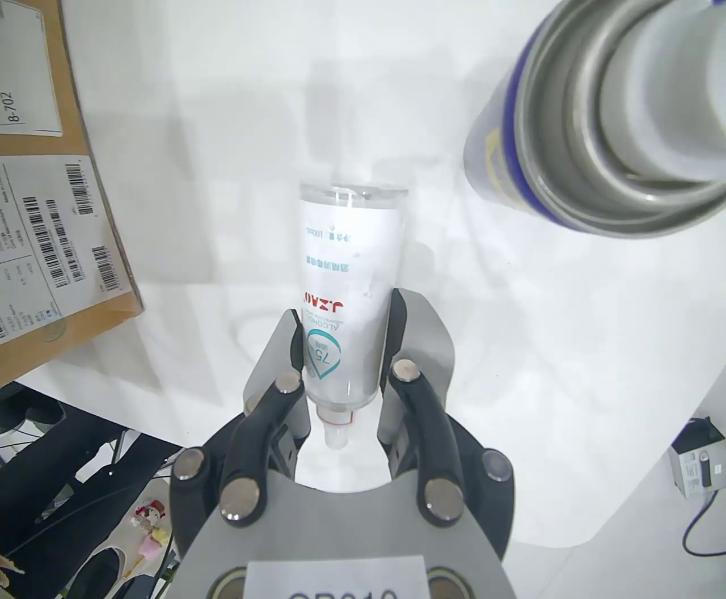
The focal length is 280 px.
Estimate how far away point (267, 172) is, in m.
0.146
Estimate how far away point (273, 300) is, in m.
0.182
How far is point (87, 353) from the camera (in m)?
0.275
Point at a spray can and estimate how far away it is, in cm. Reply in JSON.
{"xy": [351, 227], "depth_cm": 8.6}
